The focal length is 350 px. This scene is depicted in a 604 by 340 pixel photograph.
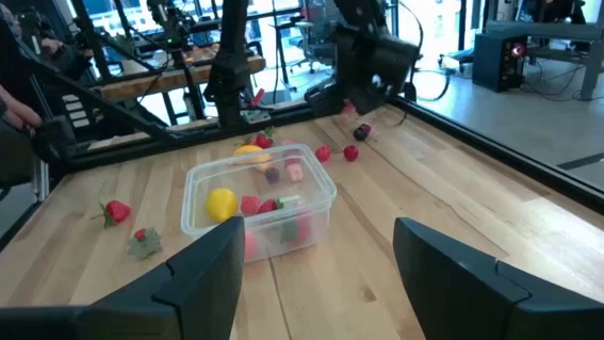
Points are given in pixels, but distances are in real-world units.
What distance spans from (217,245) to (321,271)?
298mm

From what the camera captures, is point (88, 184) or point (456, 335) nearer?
point (456, 335)

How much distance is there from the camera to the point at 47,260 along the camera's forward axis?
17.51 inches

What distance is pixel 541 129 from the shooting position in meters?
2.309

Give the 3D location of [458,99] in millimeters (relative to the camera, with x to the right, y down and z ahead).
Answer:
(1366, -613, 3049)

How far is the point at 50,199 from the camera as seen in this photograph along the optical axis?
2.017ft

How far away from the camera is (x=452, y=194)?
45.8 cm

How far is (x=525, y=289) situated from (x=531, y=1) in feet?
13.269

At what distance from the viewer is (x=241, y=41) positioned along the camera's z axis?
677 millimetres

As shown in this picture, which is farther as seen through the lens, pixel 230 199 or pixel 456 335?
pixel 230 199

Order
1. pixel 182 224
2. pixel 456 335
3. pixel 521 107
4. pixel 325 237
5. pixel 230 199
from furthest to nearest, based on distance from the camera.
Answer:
pixel 521 107
pixel 230 199
pixel 325 237
pixel 182 224
pixel 456 335

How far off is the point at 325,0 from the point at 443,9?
1.436 metres

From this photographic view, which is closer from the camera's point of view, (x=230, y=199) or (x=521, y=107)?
(x=230, y=199)

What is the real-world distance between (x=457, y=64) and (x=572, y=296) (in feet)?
13.669

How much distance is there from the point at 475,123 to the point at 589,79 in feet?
3.232

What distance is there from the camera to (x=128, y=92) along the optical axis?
5.425 ft

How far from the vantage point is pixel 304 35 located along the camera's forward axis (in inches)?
142.69

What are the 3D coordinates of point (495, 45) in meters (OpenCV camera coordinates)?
(1.692, -1.087, 3.047)

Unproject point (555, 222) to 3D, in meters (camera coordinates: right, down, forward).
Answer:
(0.279, 0.058, 0.382)

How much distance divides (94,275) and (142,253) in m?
0.058

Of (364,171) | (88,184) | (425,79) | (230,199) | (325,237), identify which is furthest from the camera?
(425,79)

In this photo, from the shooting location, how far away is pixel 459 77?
3642mm

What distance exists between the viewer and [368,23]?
53.4 centimetres
